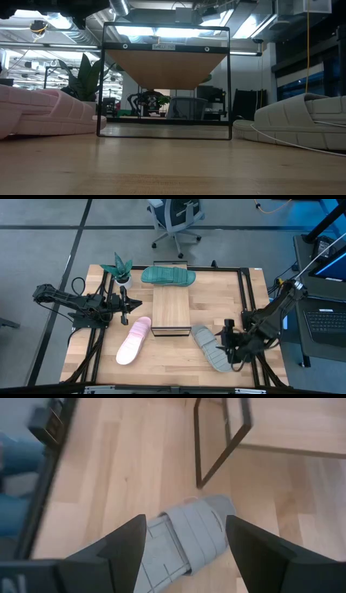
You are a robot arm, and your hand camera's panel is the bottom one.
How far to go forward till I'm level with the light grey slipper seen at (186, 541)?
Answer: 11.2 cm
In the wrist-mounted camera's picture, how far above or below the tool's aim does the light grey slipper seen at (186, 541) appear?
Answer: down by 9.2 cm
